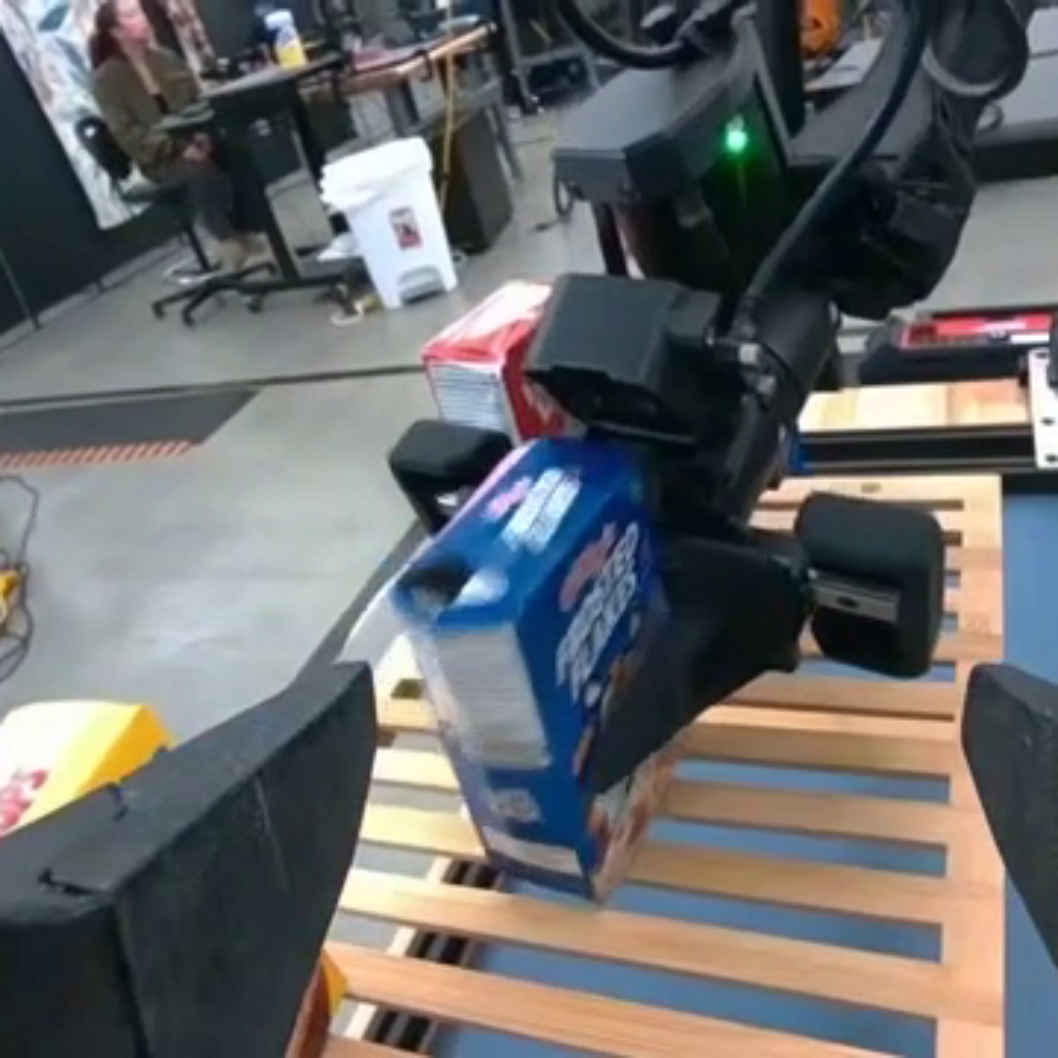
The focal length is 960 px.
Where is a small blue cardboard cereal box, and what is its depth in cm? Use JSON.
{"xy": [530, 592], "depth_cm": 23.3}
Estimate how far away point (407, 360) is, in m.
3.467
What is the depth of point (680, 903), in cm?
29.8
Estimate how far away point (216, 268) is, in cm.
460.9
